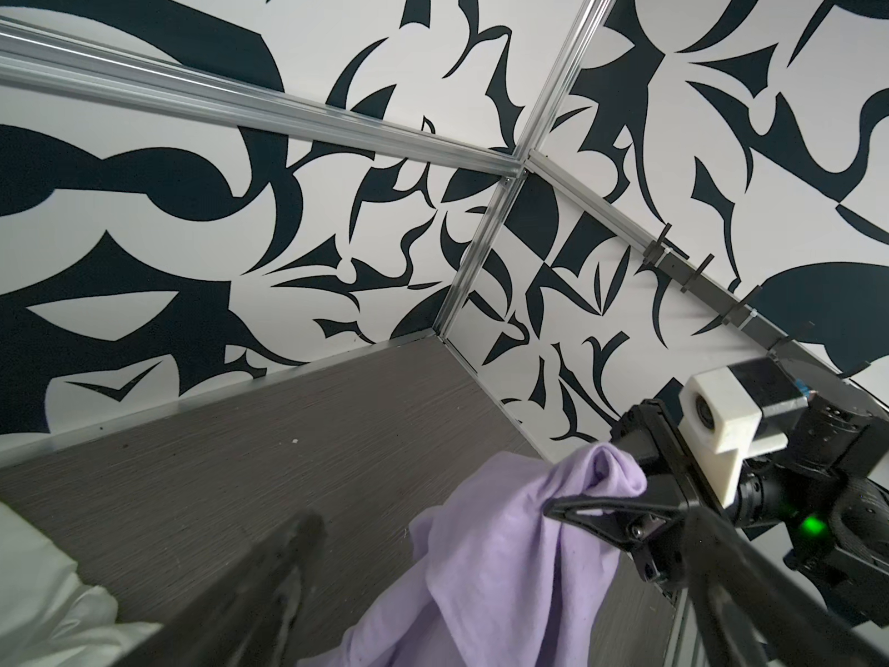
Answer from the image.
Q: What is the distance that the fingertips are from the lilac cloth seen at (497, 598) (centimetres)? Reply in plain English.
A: I estimate 17.4 centimetres.
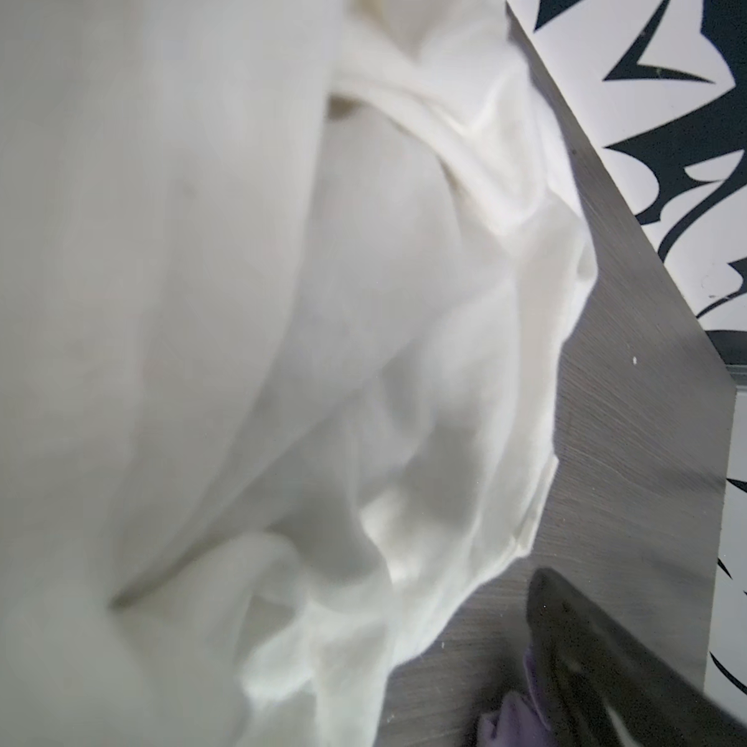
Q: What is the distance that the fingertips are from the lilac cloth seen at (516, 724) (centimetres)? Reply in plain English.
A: I estimate 23.2 centimetres.
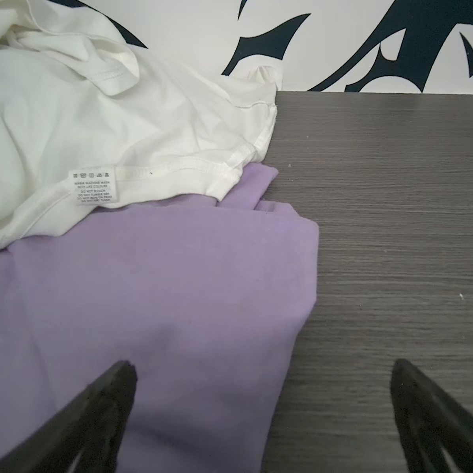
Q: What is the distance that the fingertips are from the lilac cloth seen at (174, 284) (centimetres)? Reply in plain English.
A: I estimate 8.0 centimetres.
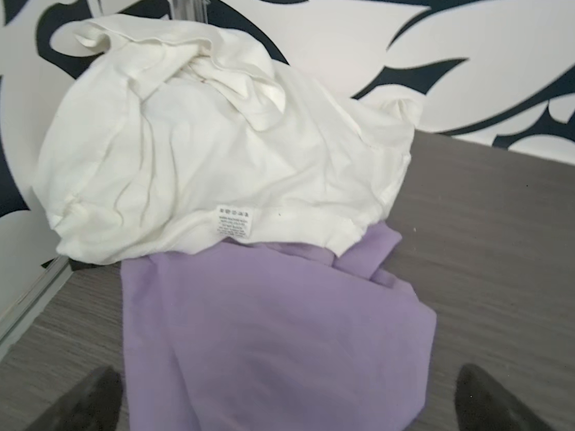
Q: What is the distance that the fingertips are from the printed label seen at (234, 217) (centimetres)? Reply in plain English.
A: I estimate 19.1 centimetres.
